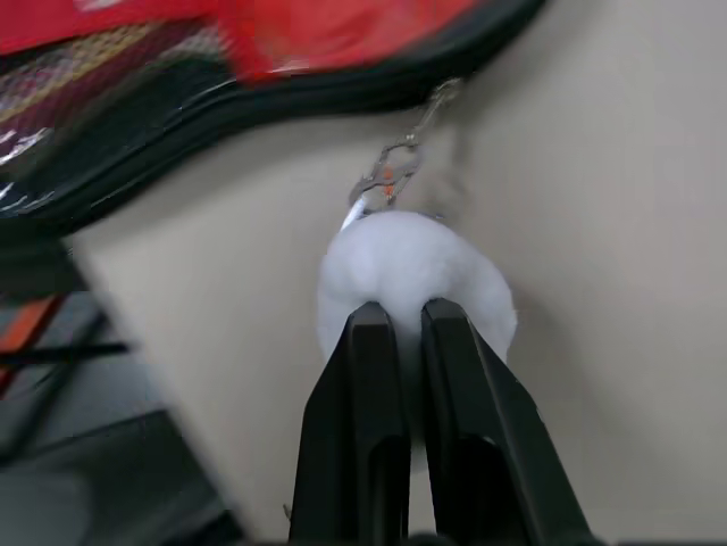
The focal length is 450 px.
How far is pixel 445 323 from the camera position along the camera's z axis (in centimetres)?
7.6

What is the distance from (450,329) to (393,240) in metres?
0.027

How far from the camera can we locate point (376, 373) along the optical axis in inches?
2.66

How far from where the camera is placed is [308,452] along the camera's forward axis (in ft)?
0.203

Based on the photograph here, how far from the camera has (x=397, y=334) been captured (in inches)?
3.31

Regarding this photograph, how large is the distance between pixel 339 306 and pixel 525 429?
4.8 cm

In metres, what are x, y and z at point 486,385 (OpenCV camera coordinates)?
(0.018, 0.017, 0.066)

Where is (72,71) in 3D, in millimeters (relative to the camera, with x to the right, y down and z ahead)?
(-121, -83, 181)

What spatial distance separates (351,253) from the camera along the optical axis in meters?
0.097

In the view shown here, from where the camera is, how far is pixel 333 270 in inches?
3.95

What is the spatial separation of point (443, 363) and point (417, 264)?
0.026 m

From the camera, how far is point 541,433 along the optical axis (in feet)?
0.204

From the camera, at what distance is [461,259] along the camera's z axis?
9.7cm

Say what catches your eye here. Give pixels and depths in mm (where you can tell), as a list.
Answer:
- white pom-pom (419, 279): 88 mm
- thin metal chain (398, 171)

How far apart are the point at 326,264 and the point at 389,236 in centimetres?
1.7
